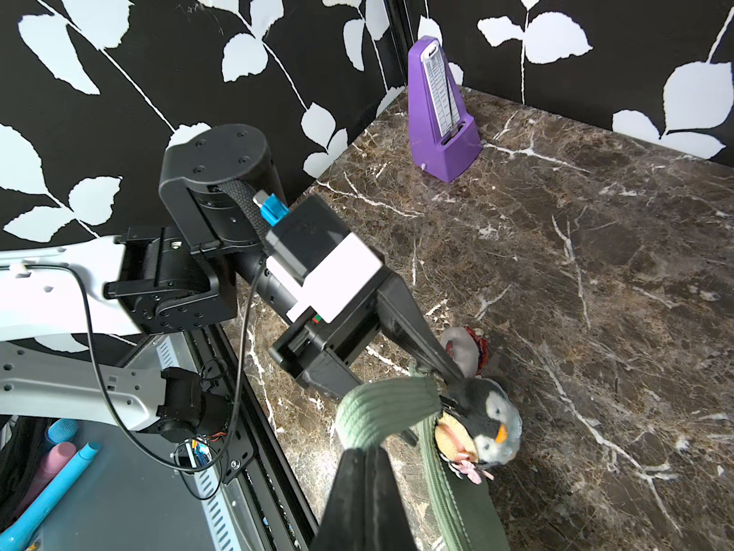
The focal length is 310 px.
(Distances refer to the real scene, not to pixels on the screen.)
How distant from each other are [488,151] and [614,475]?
476 mm

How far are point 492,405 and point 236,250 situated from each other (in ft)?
0.66

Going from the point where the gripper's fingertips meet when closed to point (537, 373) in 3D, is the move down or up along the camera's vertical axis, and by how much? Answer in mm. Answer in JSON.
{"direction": "down", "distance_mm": 63}

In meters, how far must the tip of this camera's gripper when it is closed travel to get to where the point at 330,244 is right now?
0.09

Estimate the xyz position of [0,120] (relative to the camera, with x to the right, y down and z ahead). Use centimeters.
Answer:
(-51.1, -20.1, 42.3)

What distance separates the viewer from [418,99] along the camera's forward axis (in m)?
0.49

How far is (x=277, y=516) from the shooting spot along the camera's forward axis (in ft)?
1.42

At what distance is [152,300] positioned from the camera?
207 millimetres

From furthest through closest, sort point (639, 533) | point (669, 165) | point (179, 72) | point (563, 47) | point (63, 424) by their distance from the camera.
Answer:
point (63, 424)
point (179, 72)
point (563, 47)
point (669, 165)
point (639, 533)

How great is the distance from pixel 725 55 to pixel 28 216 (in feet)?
3.18

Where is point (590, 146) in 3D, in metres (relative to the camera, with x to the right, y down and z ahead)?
(0.354, -0.190, 0.501)

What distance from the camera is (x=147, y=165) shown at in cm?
55.2

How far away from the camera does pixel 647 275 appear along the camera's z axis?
15.58 inches

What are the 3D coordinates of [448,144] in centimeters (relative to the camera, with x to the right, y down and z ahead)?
(13.7, -20.4, 52.5)

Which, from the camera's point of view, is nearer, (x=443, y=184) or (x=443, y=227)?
(x=443, y=227)

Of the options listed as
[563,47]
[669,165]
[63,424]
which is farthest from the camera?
[63,424]

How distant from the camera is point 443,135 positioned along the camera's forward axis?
522 mm

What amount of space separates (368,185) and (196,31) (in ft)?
1.21

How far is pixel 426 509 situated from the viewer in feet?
1.22

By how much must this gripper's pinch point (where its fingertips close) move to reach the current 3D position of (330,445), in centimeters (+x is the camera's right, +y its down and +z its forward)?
(-5.2, 18.0, 35.2)

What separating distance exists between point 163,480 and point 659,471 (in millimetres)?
701

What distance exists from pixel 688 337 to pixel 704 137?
26.1cm

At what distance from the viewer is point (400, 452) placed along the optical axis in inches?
16.13

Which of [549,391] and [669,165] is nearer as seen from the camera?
[549,391]

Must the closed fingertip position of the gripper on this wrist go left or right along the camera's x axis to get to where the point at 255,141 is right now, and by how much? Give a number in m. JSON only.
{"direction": "left", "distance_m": 0.065}

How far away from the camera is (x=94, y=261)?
0.21m
